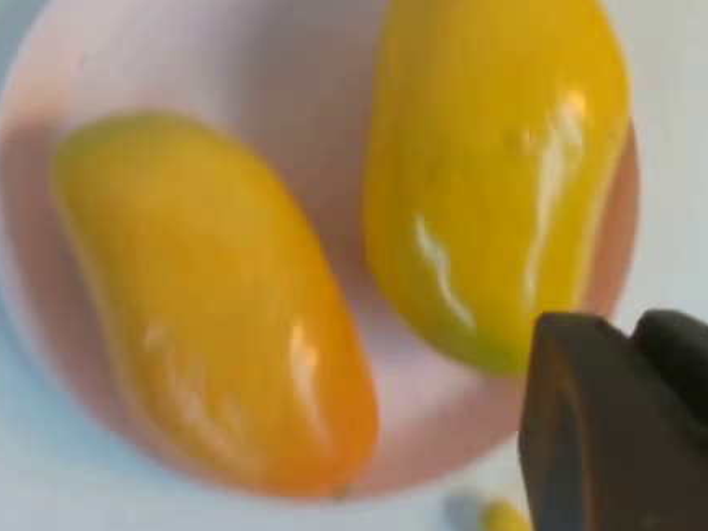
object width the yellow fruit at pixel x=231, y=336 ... 62mm
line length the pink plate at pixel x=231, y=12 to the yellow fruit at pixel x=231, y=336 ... 113mm
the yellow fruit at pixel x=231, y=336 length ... 107mm
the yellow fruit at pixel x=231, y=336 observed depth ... 253mm
